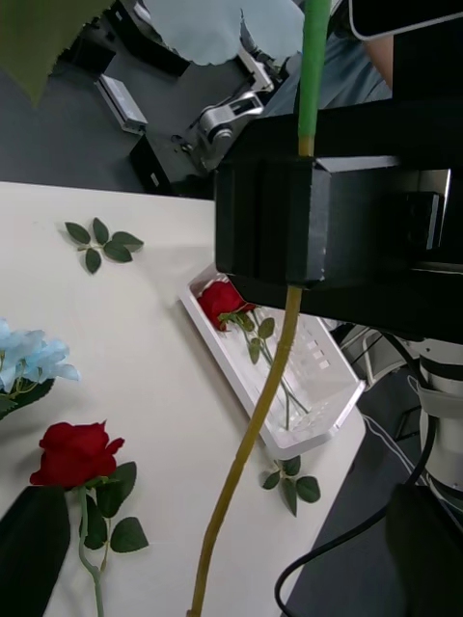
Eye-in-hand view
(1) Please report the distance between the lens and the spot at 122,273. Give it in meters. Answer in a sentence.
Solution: Relative to the camera, the spot at 122,273 sits at a depth of 0.63 m.
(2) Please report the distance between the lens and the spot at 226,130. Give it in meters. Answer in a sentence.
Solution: Relative to the camera, the spot at 226,130 sits at a depth of 1.96 m.
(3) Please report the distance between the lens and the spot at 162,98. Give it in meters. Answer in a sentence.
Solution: Relative to the camera, the spot at 162,98 sits at a depth of 3.07 m.
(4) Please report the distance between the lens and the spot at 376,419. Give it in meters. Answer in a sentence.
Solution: Relative to the camera, the spot at 376,419 sits at a depth of 2.82 m.
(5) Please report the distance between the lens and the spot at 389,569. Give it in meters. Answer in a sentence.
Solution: Relative to the camera, the spot at 389,569 sits at a depth of 2.03 m.
